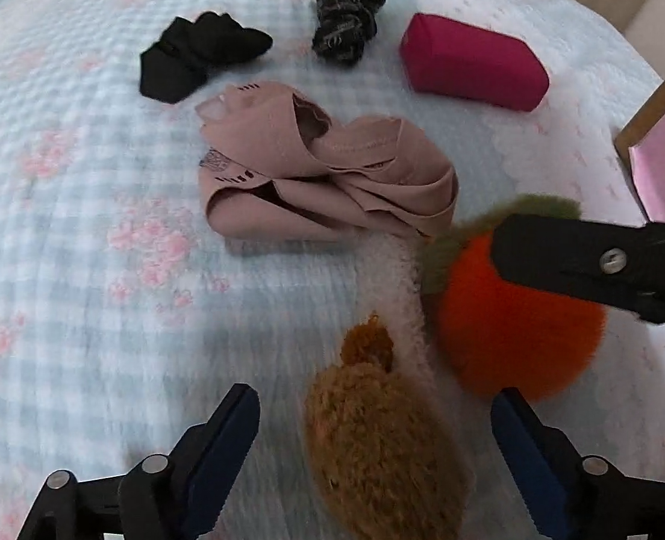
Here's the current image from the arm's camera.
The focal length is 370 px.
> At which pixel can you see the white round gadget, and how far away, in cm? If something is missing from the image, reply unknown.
unknown
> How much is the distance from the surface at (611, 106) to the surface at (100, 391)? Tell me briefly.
approx 54.4 centimetres
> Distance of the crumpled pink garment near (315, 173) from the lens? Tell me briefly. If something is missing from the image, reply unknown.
It's 15.1 centimetres away.
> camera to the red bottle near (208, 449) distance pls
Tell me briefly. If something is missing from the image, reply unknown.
unknown
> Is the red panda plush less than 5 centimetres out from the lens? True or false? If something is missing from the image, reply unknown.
unknown
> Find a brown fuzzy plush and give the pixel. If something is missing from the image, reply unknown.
(382, 468)
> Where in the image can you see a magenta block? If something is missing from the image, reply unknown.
(472, 70)
